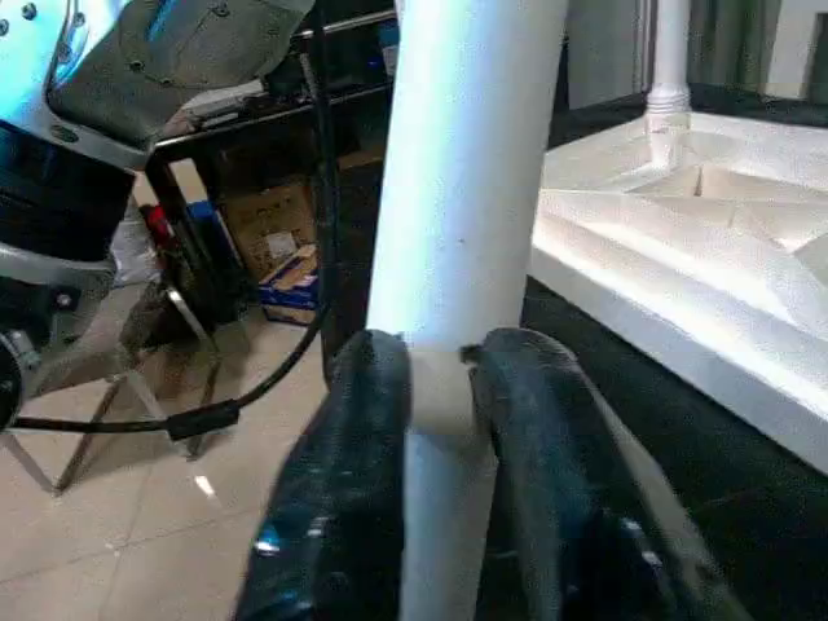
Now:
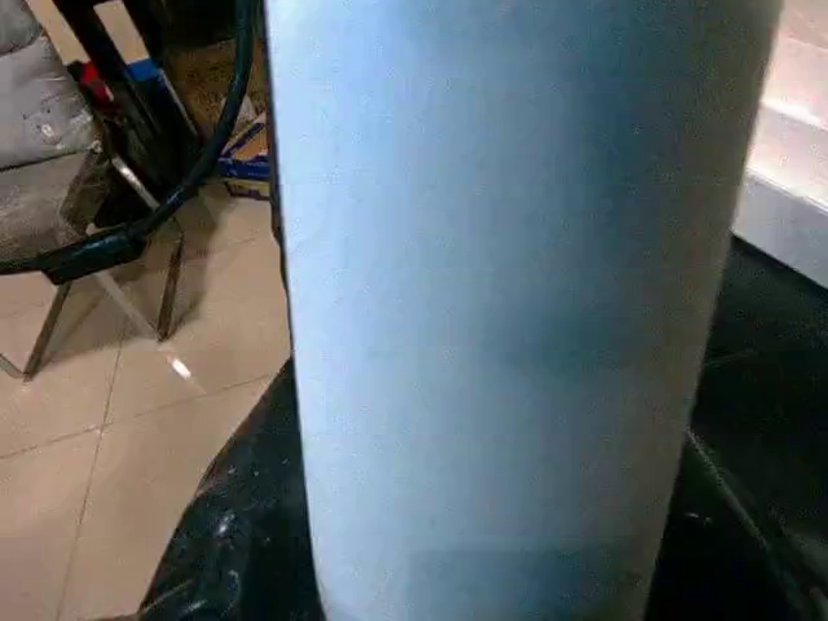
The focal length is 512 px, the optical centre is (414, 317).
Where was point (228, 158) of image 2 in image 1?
[268, 287]
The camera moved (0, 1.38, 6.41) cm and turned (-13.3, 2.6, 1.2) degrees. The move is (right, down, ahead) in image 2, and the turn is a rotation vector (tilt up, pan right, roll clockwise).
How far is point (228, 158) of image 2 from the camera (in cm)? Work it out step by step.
Same point in image 1: (268, 287)
Lens distortion: small
With the camera's turn undone = (268, 287) rotated by (13.3, -2.6, -1.2) degrees = (234, 166)
Disparity in y = 166 − 158 = 8 px, too small to triangulate
Depth ≈ 160.1 cm
